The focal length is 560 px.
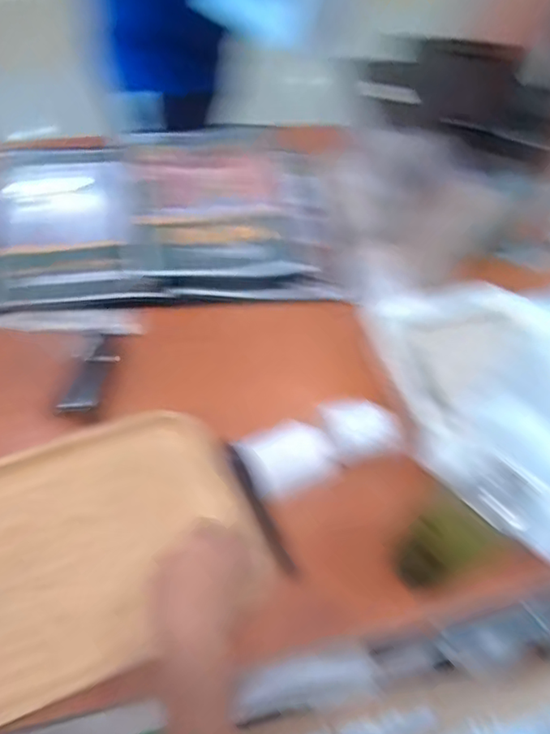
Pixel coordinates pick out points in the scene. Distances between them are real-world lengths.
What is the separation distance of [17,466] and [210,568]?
22.2 cm

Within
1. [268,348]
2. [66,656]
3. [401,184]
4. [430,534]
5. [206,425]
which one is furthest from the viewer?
[401,184]

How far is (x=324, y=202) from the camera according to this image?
0.847 metres

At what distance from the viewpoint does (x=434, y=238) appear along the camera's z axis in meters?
0.736

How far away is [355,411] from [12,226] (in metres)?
0.484

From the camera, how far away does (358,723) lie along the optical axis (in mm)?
1160

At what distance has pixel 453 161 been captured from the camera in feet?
2.327

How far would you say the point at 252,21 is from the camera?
1.214 meters

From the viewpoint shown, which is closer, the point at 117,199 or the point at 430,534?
the point at 430,534

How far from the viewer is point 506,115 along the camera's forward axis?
2.577 feet

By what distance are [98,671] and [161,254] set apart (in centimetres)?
49.8

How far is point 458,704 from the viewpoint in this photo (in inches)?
47.00

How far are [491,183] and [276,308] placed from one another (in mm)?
281

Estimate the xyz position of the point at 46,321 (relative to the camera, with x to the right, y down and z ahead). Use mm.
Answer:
(-270, -51, 670)

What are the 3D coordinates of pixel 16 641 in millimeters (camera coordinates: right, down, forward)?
(-221, 235, 446)

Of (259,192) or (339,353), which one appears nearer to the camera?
(339,353)

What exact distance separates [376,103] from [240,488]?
1.630 ft

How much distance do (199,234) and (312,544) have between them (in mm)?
445

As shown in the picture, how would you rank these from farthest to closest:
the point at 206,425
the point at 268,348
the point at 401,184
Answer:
the point at 401,184 > the point at 268,348 > the point at 206,425

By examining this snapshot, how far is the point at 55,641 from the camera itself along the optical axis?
0.450 m

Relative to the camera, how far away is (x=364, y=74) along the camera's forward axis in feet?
2.416

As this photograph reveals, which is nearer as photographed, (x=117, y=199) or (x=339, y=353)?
(x=339, y=353)

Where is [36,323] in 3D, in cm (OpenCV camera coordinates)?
(-28.0, -4.8, 66.4)
